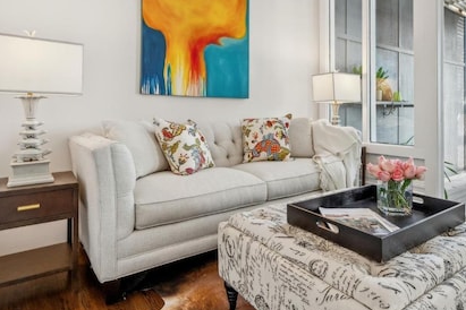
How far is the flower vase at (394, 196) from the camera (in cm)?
143.8
